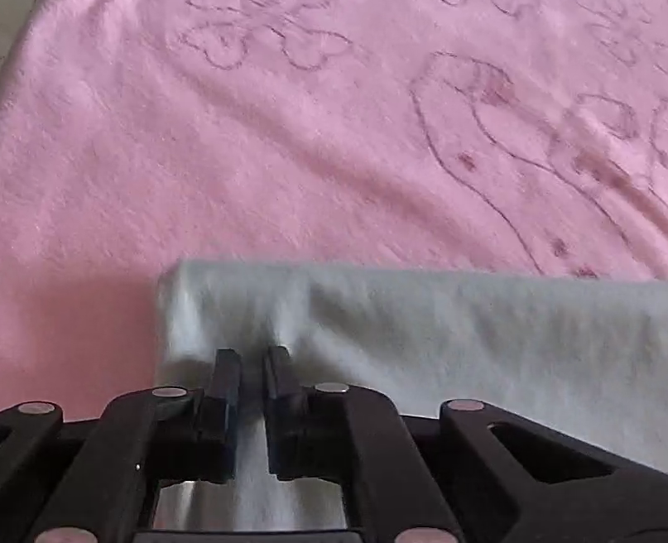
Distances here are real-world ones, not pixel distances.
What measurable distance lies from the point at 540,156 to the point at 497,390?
108 mm

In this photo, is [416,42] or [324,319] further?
[416,42]

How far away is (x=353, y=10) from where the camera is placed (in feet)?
0.825

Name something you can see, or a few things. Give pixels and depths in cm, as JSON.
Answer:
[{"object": "pink blanket", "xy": [328, 65], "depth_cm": 23.4}, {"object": "grey garment", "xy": [576, 363], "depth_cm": 17.6}]

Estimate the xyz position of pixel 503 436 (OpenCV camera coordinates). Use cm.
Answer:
(2.5, 2.4, 8.6)

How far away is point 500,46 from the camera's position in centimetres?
25.9

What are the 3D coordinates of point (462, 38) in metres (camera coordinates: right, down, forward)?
(0.060, -0.102, 0.257)

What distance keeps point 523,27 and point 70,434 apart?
0.884 ft

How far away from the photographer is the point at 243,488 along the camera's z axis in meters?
0.146

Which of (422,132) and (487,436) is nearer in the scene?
(487,436)

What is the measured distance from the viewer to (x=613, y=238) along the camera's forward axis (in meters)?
0.221

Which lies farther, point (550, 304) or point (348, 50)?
point (348, 50)

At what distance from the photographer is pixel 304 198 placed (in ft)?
0.668

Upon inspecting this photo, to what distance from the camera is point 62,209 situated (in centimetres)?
18.4

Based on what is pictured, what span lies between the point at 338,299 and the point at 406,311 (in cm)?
1.9

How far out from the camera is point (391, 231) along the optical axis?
0.668ft

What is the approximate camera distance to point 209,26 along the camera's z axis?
23.3 centimetres
